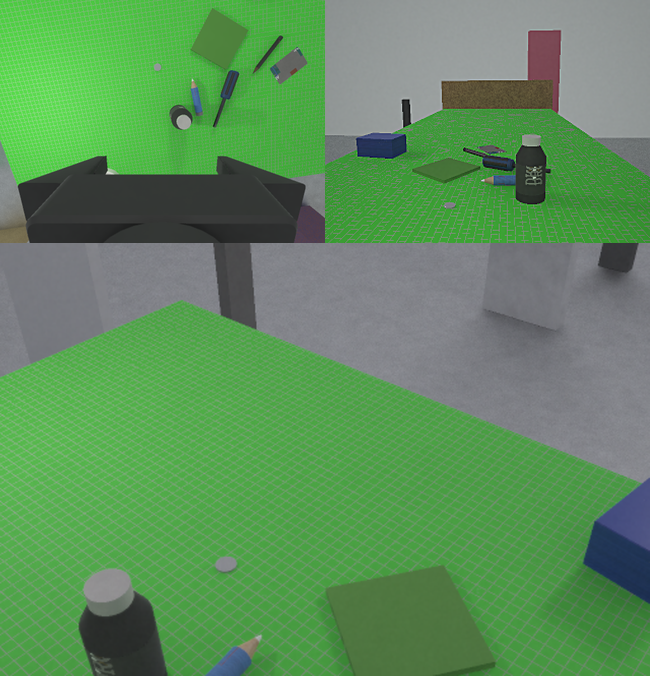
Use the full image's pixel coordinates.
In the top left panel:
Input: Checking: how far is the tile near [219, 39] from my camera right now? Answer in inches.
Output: About 17.0 in from the camera.
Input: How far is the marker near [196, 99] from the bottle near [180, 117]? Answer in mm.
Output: 106 mm
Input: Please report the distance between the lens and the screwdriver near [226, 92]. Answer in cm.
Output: Depth: 44.2 cm.
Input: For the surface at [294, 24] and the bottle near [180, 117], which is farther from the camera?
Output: The farther one is the surface at [294, 24].
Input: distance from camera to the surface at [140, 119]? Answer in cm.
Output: About 48.0 cm.
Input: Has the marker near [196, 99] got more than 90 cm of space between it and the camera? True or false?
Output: False
